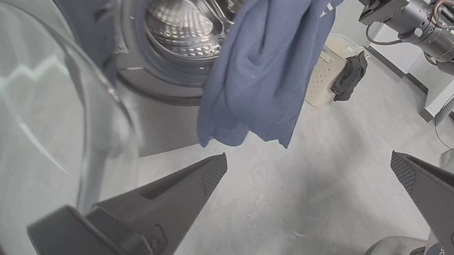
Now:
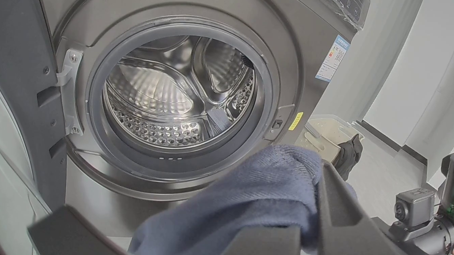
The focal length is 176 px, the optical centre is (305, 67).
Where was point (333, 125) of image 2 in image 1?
[341, 43]
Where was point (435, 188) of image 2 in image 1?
[432, 115]
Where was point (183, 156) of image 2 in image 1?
[210, 64]
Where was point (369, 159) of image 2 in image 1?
[373, 81]
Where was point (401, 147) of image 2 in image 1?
[405, 74]
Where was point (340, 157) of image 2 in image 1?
[346, 69]
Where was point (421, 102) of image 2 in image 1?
hidden
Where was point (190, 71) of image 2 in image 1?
out of view
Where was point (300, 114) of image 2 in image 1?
hidden
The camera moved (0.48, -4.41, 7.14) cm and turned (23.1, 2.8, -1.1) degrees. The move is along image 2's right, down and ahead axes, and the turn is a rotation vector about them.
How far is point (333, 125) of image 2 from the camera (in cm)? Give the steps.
In image 1: (341, 43)
Lens distortion: small
Without the rotation = (341, 43) rotated by (-23.1, -2.8, 1.1) degrees = (333, 116)
Disparity in y = 116 - 125 = -9 px, too small to triangulate
Estimated depth ~ 107.8 cm
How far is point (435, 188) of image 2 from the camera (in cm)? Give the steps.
In image 1: (432, 115)
Lens distortion: too large to triangulate
Estimated depth ~ 117.1 cm
